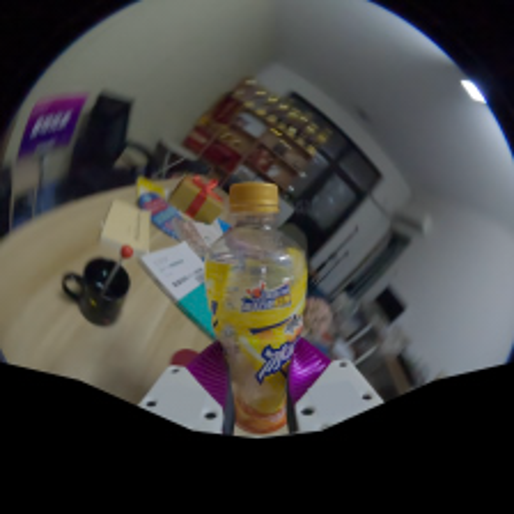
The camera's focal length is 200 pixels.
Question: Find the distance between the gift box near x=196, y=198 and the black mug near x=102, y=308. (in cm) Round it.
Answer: My estimate is 60 cm.

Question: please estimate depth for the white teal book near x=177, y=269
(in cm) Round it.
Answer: It's about 48 cm away.

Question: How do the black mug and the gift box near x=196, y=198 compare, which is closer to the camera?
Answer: The black mug, I think.

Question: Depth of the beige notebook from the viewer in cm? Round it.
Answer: It's about 44 cm away.

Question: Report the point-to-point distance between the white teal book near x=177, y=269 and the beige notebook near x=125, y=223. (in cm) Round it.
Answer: My estimate is 19 cm.

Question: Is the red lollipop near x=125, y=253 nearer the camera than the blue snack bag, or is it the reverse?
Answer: The red lollipop is the nearer one.

